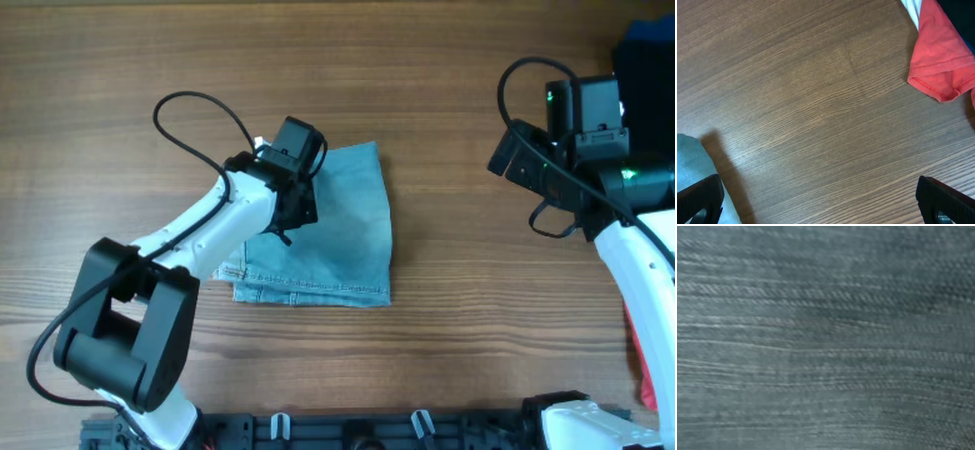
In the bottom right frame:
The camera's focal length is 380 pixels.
(1) Quick check: how far is point x=708, y=247 from point x=795, y=247?
(A) 2 cm
(B) 4 cm
(C) 7 cm
Solution: A
(2) I want to know how far point x=795, y=247 is from the camera.
(A) 67 cm
(B) 8 cm
(C) 17 cm
(D) 34 cm
Solution: B
(3) Tell me the distance between the camera and point x=836, y=241.
(A) 9 cm
(B) 4 cm
(C) 2 cm
Solution: A
(4) distance point x=710, y=270 and point x=836, y=241
(A) 6 cm
(B) 3 cm
Solution: B
(5) Depth to point x=708, y=247, please.
(A) 4 cm
(B) 16 cm
(C) 8 cm
Solution: C
